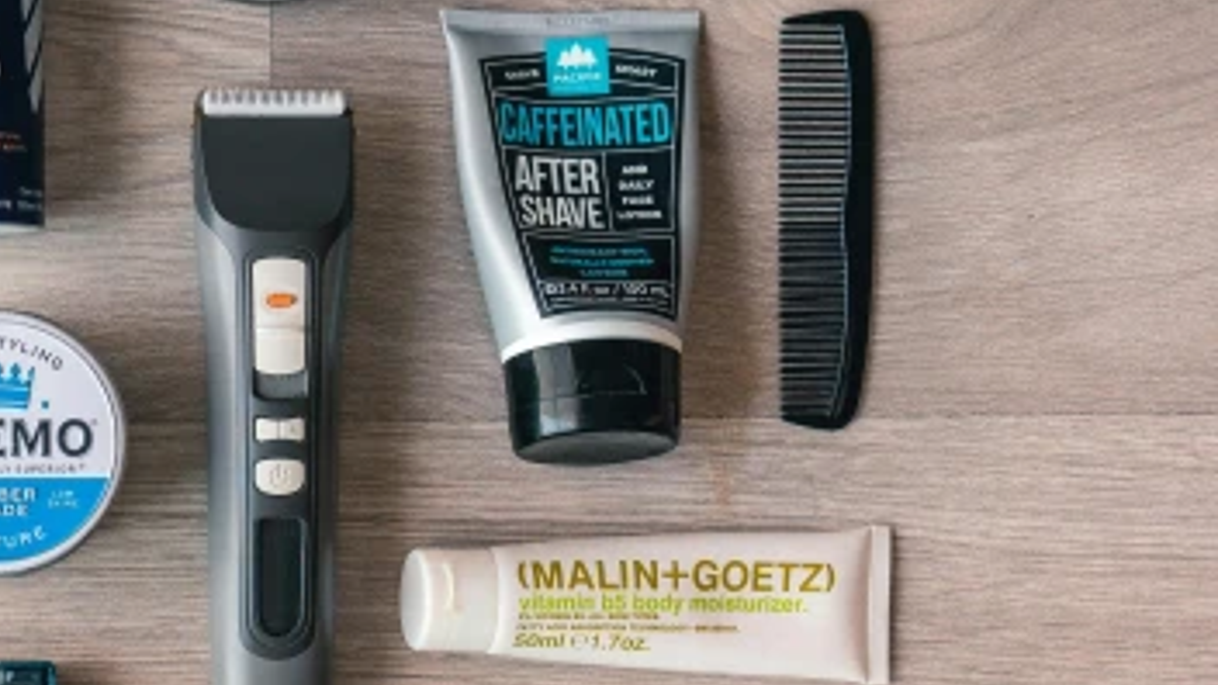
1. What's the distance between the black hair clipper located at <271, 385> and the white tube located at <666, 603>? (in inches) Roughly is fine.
about 5 inches
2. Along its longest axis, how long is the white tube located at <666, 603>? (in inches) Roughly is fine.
about 5 inches
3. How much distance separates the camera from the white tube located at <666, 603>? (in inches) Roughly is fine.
about 31 inches
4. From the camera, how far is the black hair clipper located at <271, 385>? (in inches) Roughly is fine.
about 29 inches
